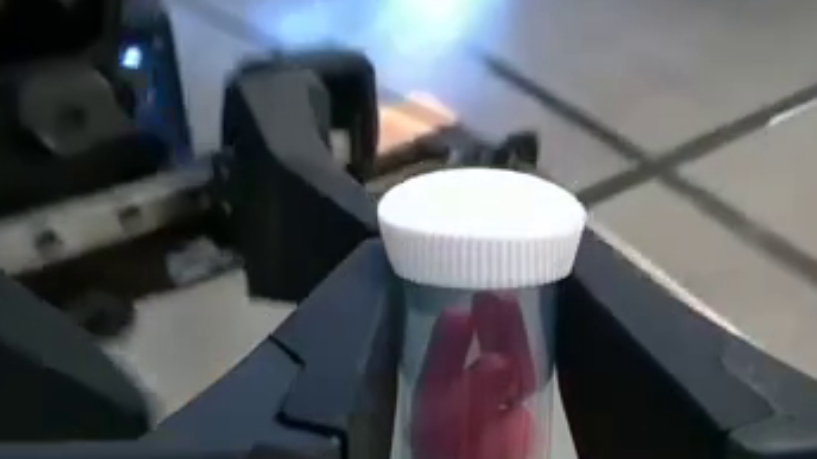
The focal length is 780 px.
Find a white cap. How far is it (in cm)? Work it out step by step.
Pixel: (483, 227)
Edges: (381, 229), (583, 229)
Apparent size = 583 − 381 = 202 px
Physical size ≈ 2.4 cm
Depth = focal length × physical size / apparent size = 780 × 2.4 / 202 = 9.3 cm
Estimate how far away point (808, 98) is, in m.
2.516
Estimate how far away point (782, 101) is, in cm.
250.1
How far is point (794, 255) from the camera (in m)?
1.918
